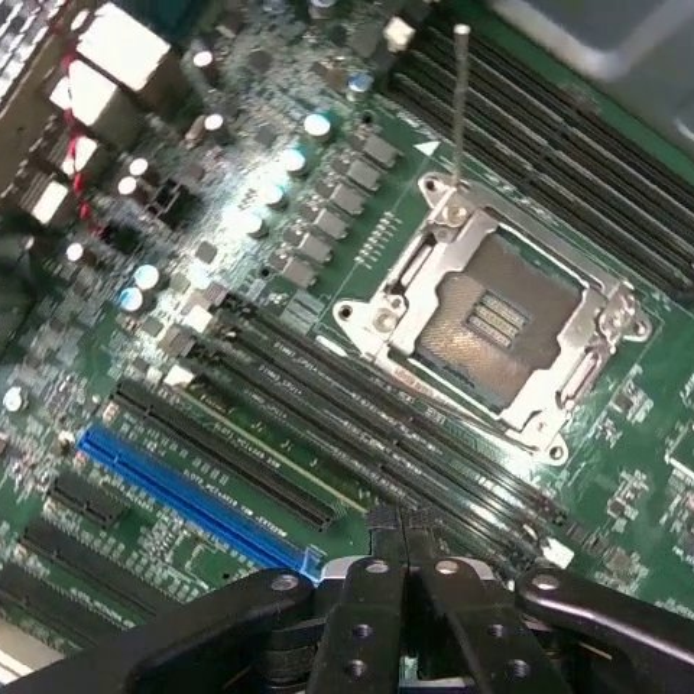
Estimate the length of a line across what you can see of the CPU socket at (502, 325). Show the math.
Physical size: about 8.4 cm
Edges: (400, 256), (590, 385)
Size in pixels = sqrt((590 - 400)^2 + (385 - 256)^2) = 230 px
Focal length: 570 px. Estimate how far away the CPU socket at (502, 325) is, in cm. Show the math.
Distance = focal length * physical size / size in pixels = 570 * 8.4 / 230 = 20.8 cm
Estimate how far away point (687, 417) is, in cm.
21.6
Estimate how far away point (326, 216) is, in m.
0.200
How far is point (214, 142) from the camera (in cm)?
20.4
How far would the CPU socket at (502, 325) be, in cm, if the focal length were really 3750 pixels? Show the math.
Distance = focal length * physical size / size in pixels = 3750 * 8.4 / 230 = 137.0 cm
